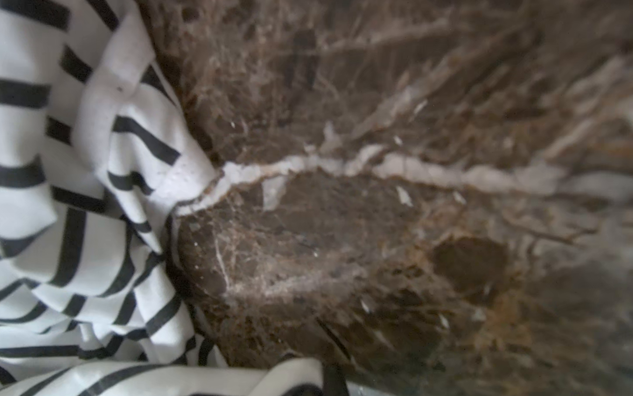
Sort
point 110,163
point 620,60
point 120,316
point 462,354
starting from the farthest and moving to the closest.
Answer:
point 120,316 > point 110,163 > point 462,354 > point 620,60

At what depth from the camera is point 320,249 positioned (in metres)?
0.09

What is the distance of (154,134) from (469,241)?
0.320ft

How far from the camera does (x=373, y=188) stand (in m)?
0.08

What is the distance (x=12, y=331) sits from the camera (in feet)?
0.44

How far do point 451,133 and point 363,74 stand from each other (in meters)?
0.03

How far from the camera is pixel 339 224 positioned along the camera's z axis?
0.278 feet

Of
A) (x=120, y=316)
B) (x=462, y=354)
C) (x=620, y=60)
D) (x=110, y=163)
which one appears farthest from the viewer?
(x=120, y=316)

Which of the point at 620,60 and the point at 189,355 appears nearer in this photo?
the point at 620,60

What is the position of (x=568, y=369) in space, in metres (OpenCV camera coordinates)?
(0.057, 0.036, 0.063)

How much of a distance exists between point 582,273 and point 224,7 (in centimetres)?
10.8

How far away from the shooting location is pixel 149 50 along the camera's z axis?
10.1cm

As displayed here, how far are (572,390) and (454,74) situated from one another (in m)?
0.07

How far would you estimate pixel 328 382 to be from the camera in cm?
8.1

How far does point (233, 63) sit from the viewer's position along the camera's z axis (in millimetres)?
91

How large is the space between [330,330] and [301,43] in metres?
0.08

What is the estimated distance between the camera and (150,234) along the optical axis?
114 mm

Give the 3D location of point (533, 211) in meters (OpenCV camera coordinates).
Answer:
(0.045, 0.003, 0.061)

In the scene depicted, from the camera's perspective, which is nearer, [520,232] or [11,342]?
[520,232]

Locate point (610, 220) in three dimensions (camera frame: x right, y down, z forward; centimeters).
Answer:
(5.6, 0.4, 5.5)

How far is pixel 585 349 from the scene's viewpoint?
61 millimetres

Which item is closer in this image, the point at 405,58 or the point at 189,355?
the point at 405,58
